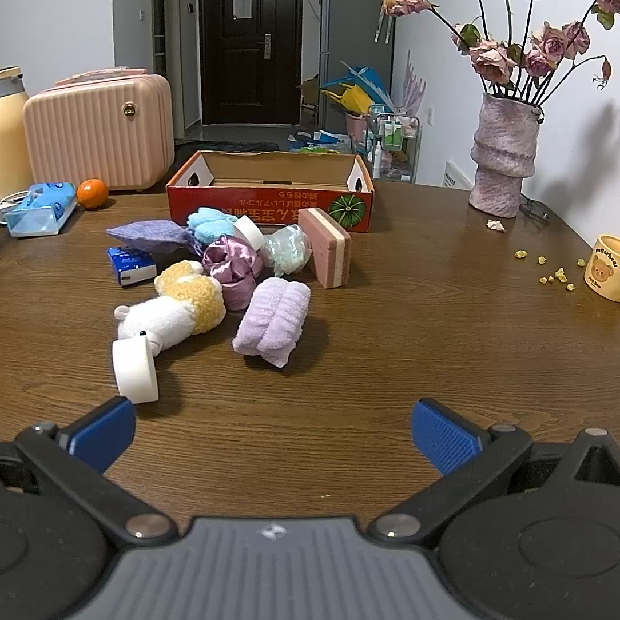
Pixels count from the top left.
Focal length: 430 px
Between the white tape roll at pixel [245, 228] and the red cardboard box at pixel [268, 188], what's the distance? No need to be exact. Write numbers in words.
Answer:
One hundred fifty-one millimetres
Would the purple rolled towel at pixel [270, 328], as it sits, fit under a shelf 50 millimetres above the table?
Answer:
No
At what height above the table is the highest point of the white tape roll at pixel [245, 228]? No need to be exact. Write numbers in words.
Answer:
Seventy-seven millimetres
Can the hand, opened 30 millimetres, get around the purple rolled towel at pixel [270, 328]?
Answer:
No
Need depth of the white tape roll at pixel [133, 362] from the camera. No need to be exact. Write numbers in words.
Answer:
Three hundred forty-nine millimetres
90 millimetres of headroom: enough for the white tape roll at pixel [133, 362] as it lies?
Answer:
Yes
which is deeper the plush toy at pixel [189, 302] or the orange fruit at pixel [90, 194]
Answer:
The orange fruit
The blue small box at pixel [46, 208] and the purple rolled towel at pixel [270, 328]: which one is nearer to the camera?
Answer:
The purple rolled towel
